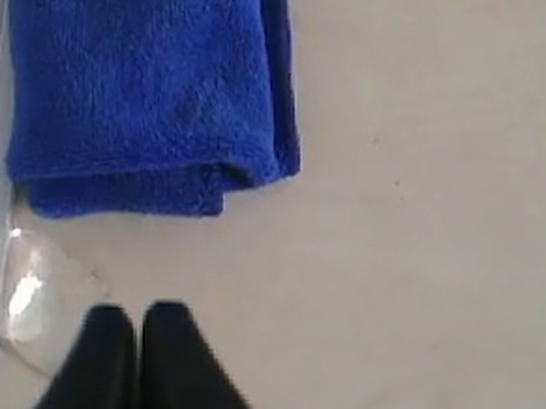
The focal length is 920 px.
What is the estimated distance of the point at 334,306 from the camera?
0.896 ft

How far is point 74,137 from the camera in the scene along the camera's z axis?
0.746 feet

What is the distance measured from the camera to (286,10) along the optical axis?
10.62 inches

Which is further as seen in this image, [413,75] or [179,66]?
[413,75]

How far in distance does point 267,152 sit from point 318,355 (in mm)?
62

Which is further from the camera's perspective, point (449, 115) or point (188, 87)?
point (449, 115)

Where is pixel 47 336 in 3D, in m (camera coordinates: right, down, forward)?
(-0.063, 0.037, 0.257)

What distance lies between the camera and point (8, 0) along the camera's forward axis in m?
0.24

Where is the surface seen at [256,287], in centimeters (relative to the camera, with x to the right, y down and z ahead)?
(-0.5, 2.4, 26.9)

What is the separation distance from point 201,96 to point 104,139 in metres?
0.03

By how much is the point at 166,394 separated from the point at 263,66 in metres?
0.17

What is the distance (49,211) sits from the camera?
0.25 m

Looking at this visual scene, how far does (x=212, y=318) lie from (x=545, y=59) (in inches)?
5.07

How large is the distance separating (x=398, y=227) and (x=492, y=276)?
30 millimetres

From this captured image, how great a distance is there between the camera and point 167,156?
22.9cm

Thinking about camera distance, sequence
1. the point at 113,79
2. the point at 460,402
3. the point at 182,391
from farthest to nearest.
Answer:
the point at 460,402 → the point at 113,79 → the point at 182,391

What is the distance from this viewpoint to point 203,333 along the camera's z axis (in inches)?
10.44

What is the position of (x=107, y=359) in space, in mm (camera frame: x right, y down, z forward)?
(-18, 17, 99)

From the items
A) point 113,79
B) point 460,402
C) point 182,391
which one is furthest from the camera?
point 460,402

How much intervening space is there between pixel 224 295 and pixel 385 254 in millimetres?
49

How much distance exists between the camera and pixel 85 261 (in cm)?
26.1

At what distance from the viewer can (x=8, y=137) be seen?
25.8cm

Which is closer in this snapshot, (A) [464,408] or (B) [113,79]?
(B) [113,79]
